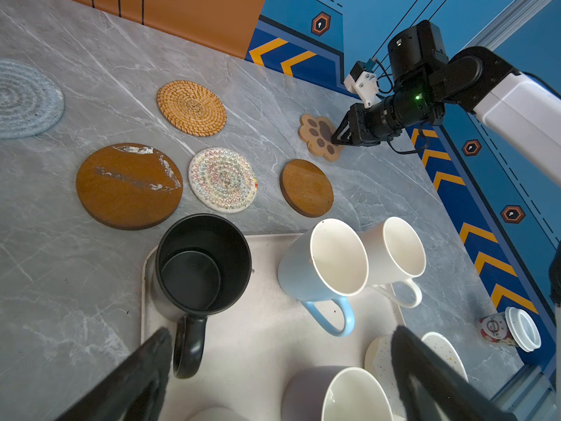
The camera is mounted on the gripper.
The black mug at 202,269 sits 11.3 inches from the camera.
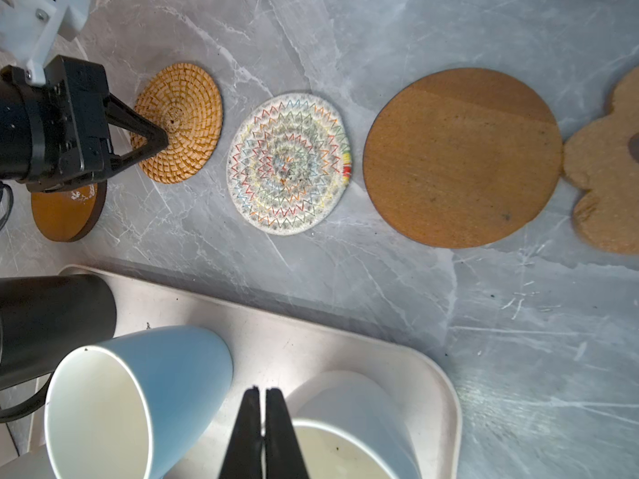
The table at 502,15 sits 8.6 inches from the camera.
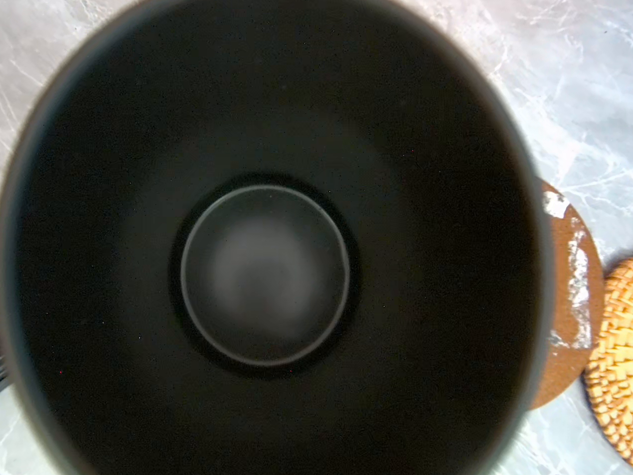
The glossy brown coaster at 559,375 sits 6.5 inches from the camera.
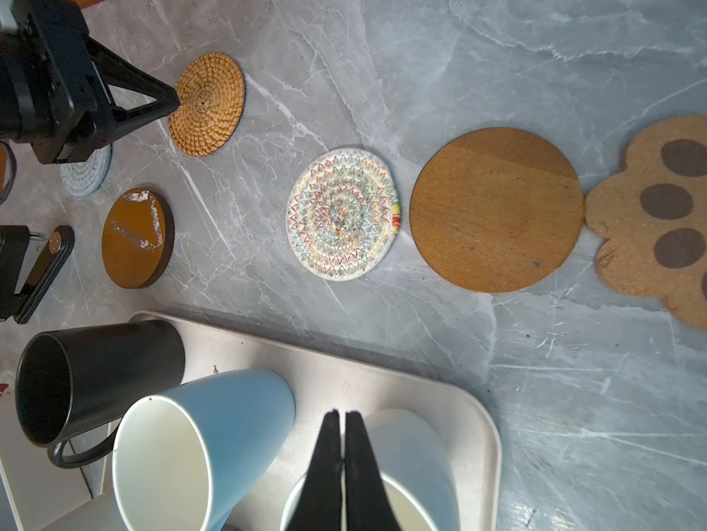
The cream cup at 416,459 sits 5.9 inches from the camera.
